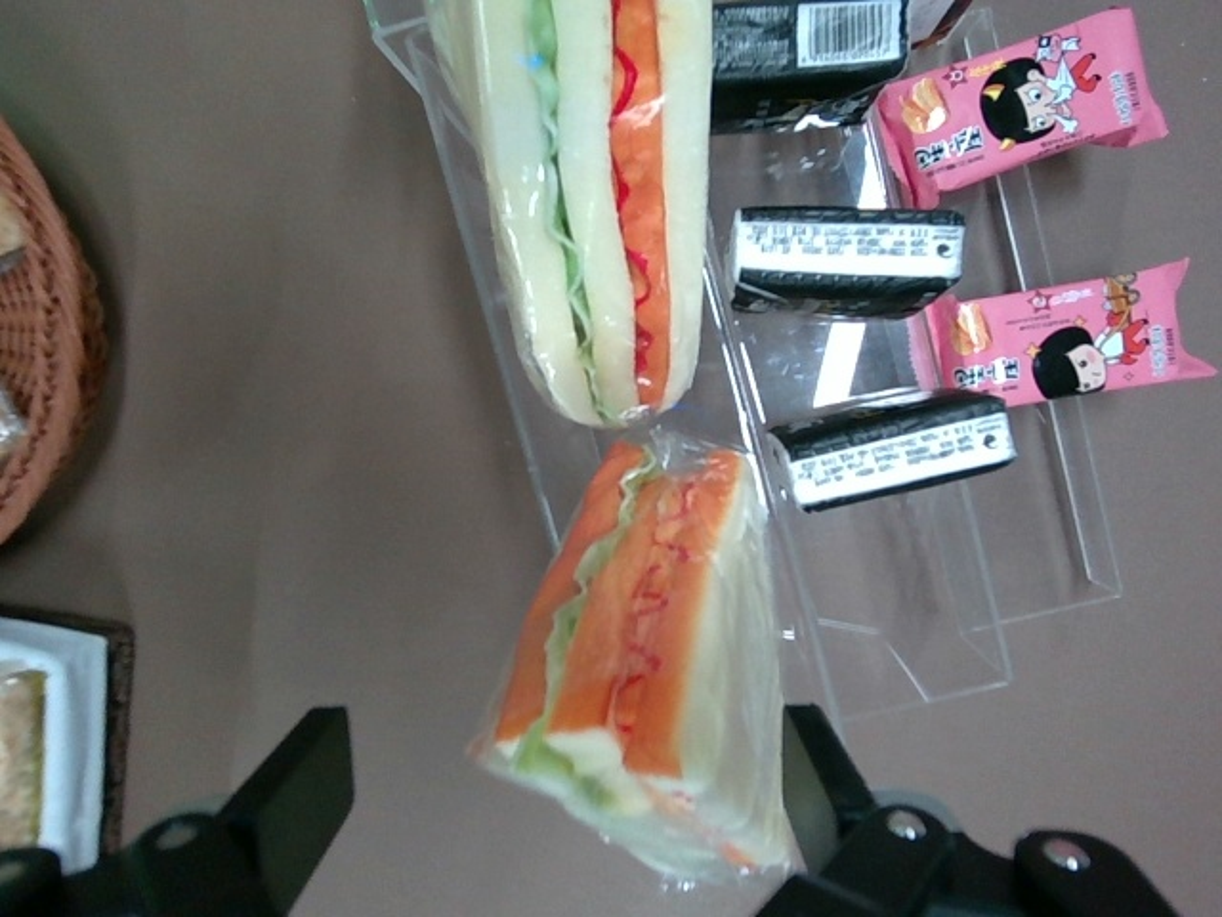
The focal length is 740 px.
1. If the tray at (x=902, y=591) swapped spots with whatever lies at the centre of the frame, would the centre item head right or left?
right
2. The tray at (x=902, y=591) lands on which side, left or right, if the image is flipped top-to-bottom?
right
